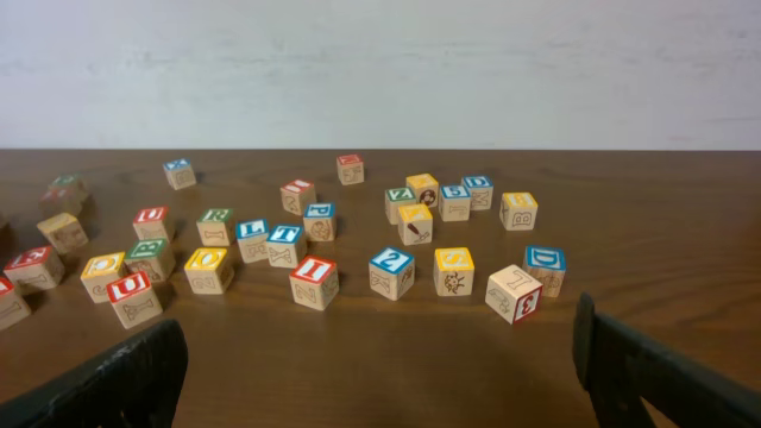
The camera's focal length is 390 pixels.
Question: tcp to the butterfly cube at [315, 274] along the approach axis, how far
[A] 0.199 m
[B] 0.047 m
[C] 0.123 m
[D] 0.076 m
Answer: [A] 0.199 m

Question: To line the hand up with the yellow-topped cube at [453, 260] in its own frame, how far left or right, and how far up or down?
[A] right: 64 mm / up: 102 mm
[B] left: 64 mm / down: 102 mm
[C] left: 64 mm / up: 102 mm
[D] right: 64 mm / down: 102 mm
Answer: [D] right: 64 mm / down: 102 mm

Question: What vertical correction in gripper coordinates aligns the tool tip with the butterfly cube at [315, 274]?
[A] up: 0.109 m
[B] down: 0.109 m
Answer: [B] down: 0.109 m

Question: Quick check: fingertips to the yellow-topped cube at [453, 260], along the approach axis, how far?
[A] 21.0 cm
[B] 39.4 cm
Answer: [A] 21.0 cm

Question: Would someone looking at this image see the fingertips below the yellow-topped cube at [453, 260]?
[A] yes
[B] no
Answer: [A] yes

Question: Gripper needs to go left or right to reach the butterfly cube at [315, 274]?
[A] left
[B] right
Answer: [A] left

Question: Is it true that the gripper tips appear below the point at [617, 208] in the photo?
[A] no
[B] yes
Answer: [B] yes

